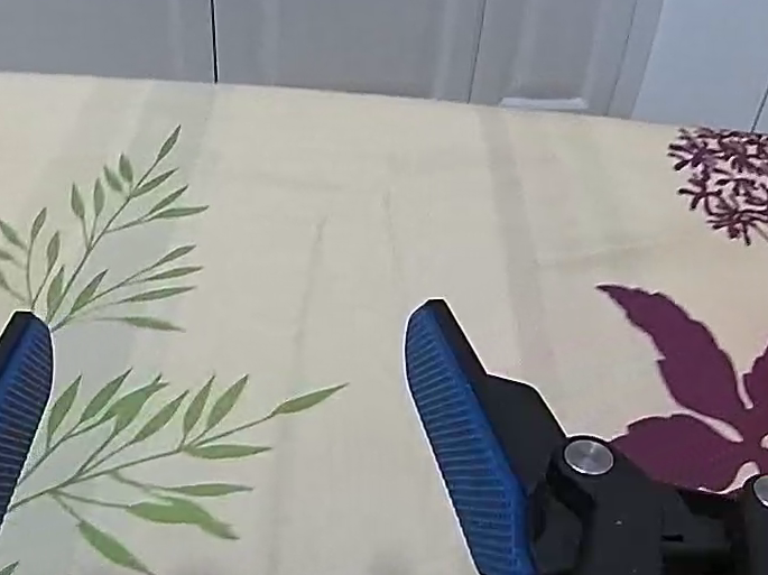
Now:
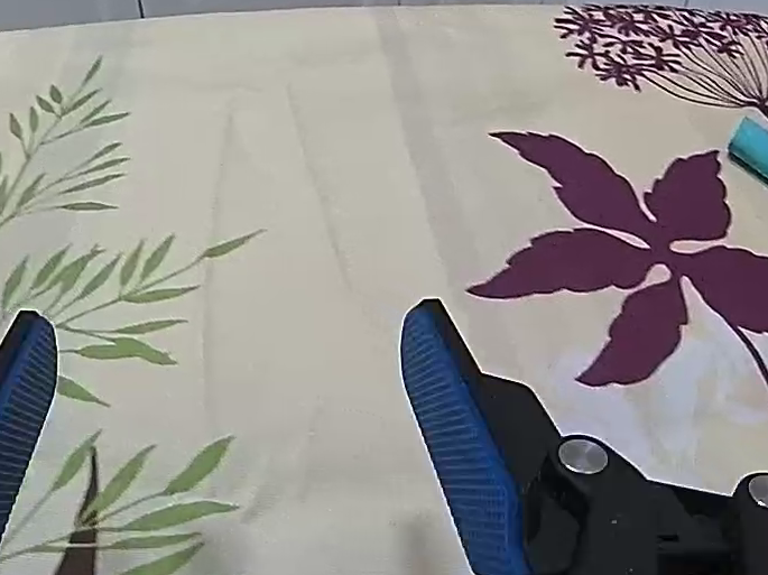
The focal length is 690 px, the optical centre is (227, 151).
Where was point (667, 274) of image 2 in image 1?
[754, 474]
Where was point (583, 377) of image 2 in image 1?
out of view
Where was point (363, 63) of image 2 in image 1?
[468, 179]
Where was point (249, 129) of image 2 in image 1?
[339, 250]
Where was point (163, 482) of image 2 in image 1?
out of view
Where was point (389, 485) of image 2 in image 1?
out of view
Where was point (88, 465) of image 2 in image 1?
out of view
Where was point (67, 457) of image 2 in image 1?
out of view
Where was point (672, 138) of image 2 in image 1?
out of view
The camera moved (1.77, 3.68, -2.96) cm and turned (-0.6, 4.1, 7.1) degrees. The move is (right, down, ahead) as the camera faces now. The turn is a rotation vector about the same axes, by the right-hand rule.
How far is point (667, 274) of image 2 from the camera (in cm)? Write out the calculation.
Match in image 1: (754, 474)
Lens distortion: too large to triangulate
Depth: about 18.7 cm
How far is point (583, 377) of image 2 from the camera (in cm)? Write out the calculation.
Match in image 1: out of view, so can't triangulate
Depth: about 16.4 cm
